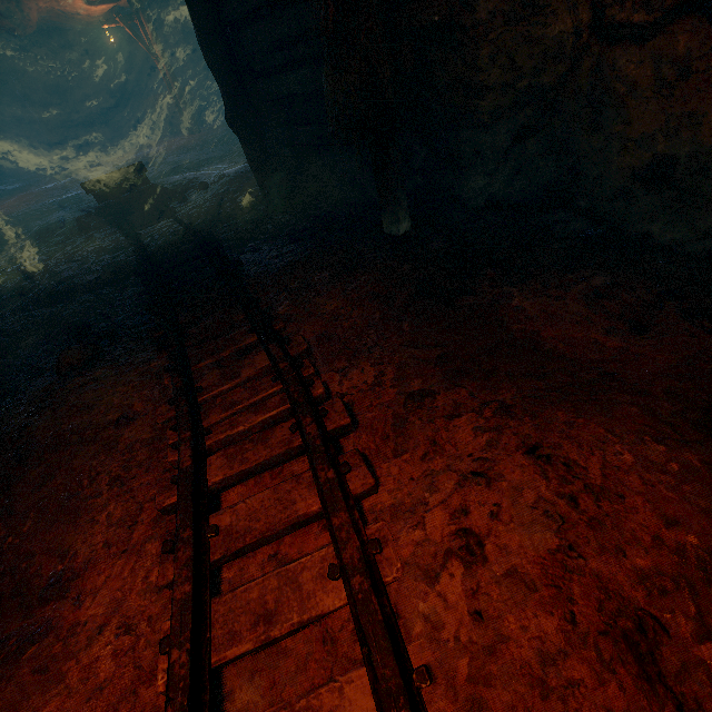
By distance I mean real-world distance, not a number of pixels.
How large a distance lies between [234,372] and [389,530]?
1.63 m

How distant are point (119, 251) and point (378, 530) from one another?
599 centimetres

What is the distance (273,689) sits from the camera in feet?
4.38

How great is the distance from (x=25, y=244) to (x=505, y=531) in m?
10.6

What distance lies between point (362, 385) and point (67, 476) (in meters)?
2.00

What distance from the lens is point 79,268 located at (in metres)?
5.18

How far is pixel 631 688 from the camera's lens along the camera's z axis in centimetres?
108

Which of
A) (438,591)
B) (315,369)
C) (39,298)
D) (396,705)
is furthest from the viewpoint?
(39,298)

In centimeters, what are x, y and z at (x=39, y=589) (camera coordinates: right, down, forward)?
(-167, 123, 188)

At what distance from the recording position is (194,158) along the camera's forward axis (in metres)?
11.0

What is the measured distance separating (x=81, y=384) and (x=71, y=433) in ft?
1.80

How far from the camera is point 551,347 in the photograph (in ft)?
7.71

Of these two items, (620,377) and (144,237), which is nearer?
(620,377)

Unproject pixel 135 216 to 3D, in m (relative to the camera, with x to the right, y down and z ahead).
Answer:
(-4.39, -2.77, 7.07)

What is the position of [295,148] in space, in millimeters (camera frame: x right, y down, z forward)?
(-840, -2873, 4930)

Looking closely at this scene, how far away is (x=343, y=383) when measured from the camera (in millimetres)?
2516

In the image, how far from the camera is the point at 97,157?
18.5 m

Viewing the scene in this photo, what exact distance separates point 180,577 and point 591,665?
1554 millimetres

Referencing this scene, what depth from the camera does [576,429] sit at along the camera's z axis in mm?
1663

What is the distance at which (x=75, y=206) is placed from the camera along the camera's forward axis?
377 inches

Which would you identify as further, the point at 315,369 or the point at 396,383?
the point at 315,369

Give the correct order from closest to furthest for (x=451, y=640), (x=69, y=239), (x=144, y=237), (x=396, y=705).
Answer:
(x=396, y=705), (x=451, y=640), (x=144, y=237), (x=69, y=239)
